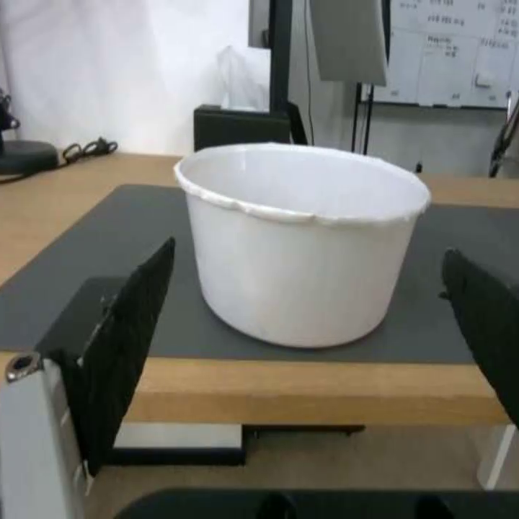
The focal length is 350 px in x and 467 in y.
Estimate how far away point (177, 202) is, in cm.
55.4
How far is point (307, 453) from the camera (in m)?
1.216
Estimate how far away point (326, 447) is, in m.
1.243
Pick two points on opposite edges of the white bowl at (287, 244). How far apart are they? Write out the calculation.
True size ≈ 17.2 cm
Opposite edges: (192, 233), (402, 259)
Apparent size = √((402 − 192)² + (259 − 233)²) = 212 px
